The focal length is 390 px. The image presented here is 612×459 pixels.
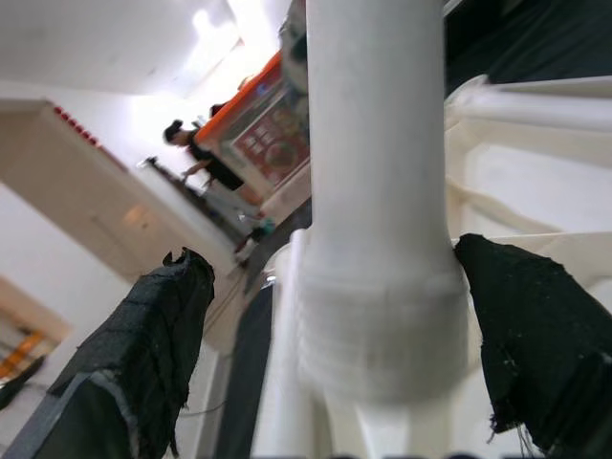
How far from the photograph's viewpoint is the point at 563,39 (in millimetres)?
457

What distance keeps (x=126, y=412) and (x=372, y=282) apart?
56mm

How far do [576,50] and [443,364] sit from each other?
463mm

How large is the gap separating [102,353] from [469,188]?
12.40 inches

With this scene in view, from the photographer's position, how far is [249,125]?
3.505 feet

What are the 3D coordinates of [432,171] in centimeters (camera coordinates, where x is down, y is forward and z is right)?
(-1.5, 9.6, 3.0)

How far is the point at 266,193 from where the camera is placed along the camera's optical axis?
3.715ft

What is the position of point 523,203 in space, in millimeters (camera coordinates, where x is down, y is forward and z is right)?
(-20, 280, 153)

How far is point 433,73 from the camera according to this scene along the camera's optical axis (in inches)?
3.71

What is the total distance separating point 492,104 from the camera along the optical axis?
0.383 metres

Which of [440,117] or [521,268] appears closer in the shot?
[521,268]

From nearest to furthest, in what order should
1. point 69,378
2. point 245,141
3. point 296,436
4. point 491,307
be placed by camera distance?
point 69,378
point 491,307
point 296,436
point 245,141

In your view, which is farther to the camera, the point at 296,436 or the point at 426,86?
the point at 296,436

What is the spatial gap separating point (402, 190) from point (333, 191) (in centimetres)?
1.7

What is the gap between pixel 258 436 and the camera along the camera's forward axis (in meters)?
0.214

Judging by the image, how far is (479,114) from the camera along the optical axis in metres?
0.401

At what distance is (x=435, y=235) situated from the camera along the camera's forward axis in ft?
0.317
